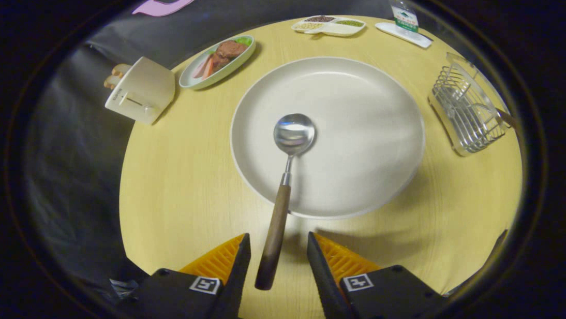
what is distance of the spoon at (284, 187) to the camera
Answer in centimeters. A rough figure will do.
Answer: 14 cm.
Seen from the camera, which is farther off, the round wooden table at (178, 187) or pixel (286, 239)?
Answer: The round wooden table at (178, 187).
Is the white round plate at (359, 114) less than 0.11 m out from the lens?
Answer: No.
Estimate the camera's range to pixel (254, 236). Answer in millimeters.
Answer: 168 mm.
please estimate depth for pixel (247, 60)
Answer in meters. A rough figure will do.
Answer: 0.29 m.
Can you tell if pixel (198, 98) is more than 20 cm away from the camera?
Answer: Yes.
